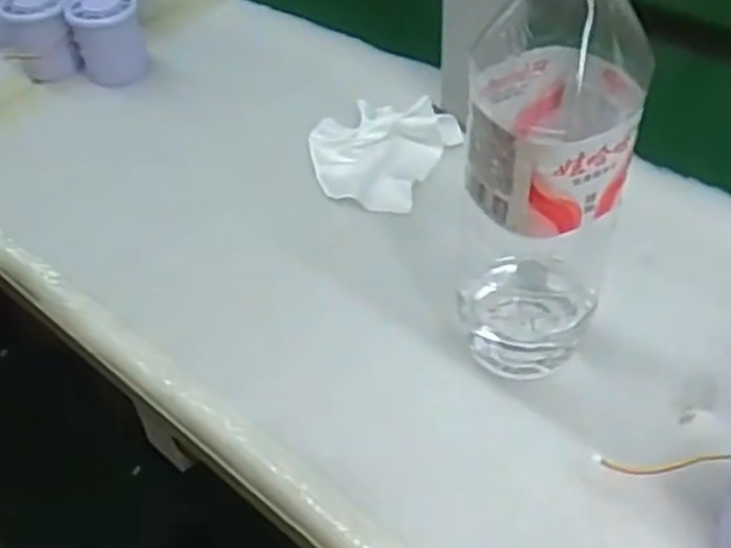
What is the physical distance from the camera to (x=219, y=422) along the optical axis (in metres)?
0.407

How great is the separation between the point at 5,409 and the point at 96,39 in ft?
3.291

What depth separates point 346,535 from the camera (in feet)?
1.185

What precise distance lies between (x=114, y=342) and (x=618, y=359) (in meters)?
0.280

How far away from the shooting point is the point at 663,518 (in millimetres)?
360

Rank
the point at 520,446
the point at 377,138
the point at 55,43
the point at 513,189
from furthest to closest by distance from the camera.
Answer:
1. the point at 55,43
2. the point at 377,138
3. the point at 520,446
4. the point at 513,189

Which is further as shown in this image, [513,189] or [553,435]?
[553,435]

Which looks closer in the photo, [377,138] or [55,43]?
[377,138]

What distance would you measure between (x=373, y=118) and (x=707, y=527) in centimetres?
35.3

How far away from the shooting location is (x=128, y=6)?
654mm

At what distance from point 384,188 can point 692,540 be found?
288mm

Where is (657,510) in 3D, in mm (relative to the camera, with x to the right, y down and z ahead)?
(131, 106, 362)

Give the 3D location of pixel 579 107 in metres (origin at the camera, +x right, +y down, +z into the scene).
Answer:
(0.095, -0.073, 0.370)

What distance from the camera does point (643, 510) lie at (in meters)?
0.363

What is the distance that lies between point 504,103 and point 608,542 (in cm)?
20.0

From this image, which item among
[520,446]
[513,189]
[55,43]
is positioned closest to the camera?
[513,189]

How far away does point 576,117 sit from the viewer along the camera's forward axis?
14.68 inches

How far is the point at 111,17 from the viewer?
2.123 ft

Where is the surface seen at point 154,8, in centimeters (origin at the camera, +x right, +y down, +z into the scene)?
(-18.9, -23.6, 74.3)

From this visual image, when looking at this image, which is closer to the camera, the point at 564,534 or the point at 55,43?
the point at 564,534

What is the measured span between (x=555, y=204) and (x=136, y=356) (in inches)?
9.86

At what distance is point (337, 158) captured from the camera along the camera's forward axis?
57.0 cm

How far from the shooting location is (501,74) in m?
0.366
